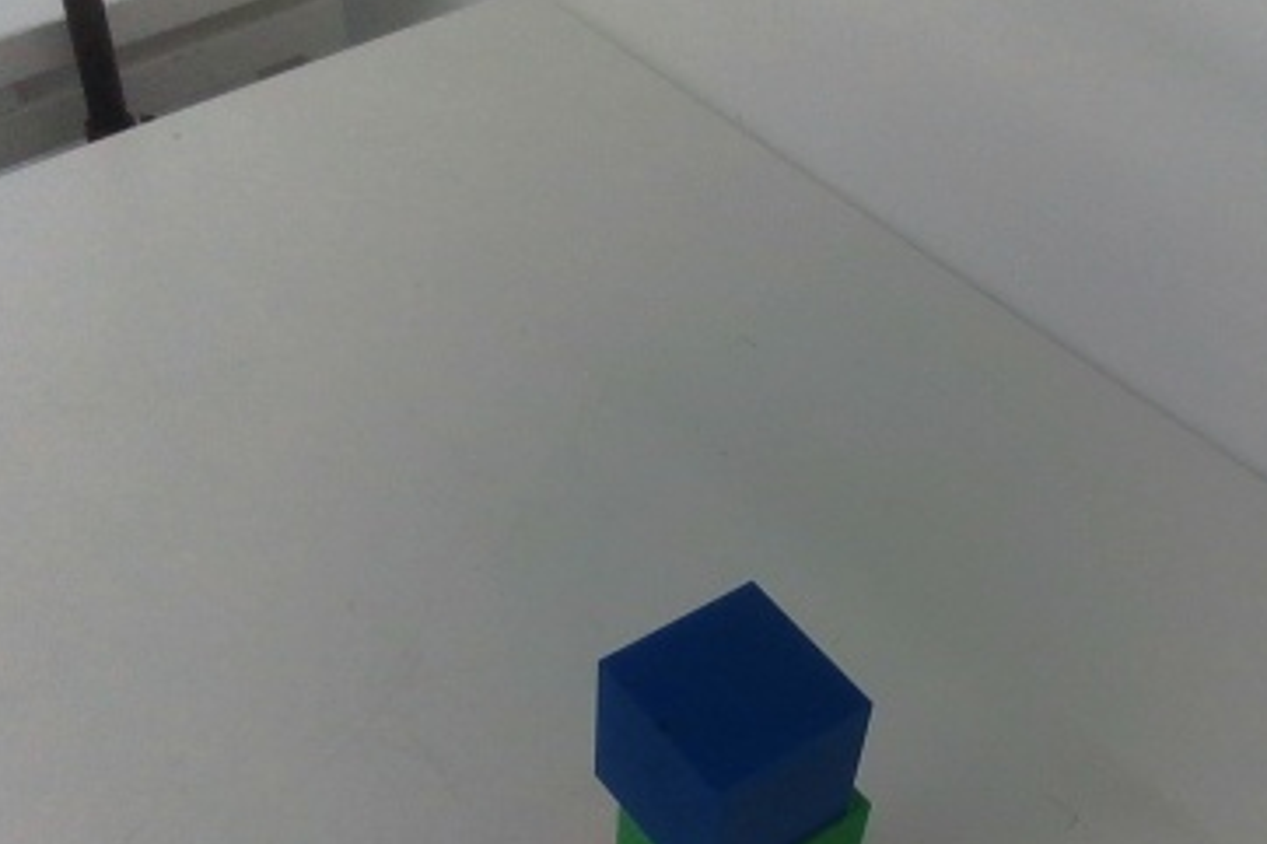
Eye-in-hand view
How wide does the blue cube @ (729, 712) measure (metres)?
0.07 m

